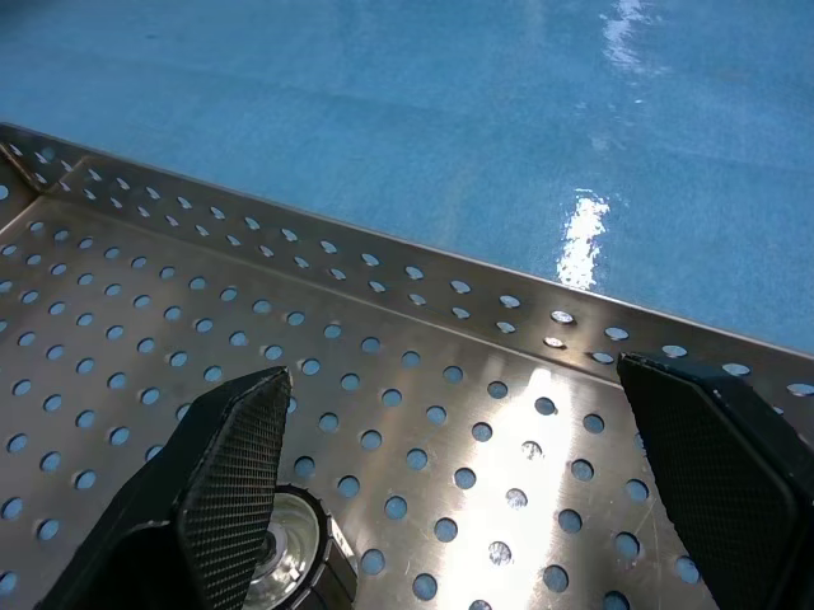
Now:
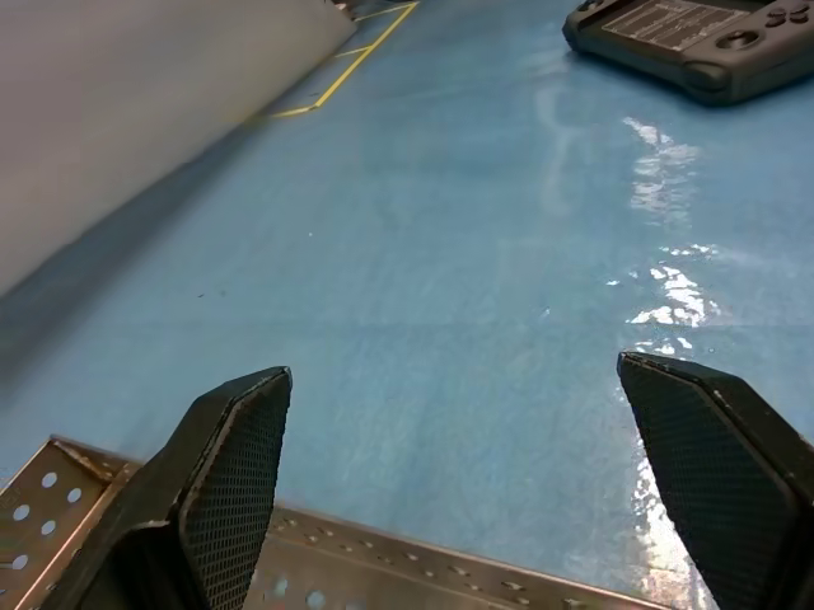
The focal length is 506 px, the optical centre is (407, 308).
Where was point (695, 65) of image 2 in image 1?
out of view
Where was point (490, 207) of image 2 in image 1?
[481, 13]
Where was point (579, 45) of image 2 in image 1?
out of view
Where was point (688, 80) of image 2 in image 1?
out of view
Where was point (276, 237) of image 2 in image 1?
out of view
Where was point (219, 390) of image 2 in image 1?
on the gripper
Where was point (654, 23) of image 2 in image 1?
out of view
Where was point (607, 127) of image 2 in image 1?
out of view
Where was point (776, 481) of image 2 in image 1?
on the gripper
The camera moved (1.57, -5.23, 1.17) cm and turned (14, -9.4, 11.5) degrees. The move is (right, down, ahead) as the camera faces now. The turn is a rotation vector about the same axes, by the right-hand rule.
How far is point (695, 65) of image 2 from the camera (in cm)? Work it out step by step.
Match in image 1: out of view, so can't triangulate
Depth ≈ 31.8 cm
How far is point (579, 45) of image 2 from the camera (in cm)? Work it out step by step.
Match in image 1: out of view, so can't triangulate
Depth ≈ 44.1 cm
